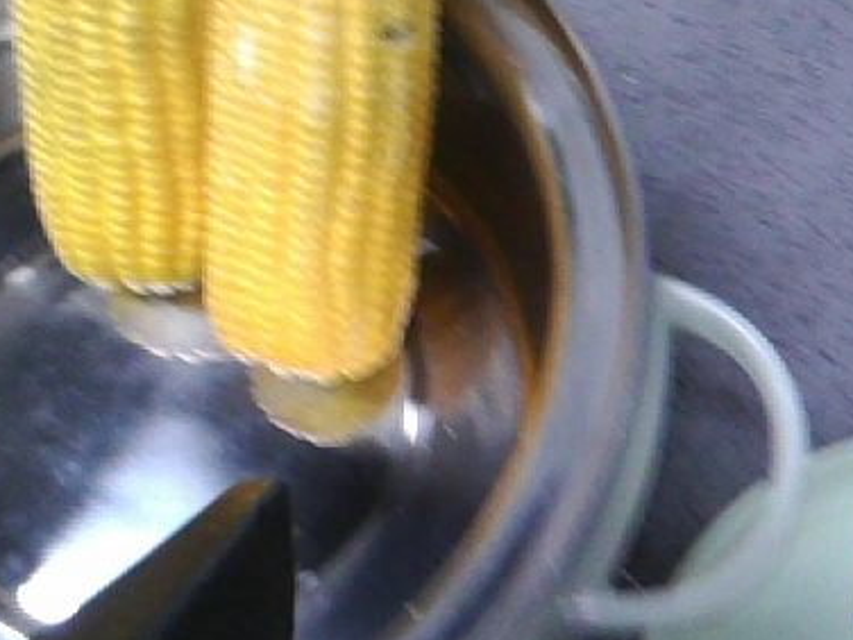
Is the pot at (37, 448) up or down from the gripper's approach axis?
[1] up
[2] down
2
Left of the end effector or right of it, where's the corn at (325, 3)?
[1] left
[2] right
1
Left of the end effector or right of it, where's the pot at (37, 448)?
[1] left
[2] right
1
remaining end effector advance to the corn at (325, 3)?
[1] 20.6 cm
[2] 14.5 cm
2
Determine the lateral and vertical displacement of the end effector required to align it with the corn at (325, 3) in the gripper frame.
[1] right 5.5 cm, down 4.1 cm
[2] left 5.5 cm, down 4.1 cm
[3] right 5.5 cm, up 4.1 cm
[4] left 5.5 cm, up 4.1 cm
4
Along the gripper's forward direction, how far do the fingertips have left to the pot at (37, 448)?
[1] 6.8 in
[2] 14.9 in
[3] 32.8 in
1
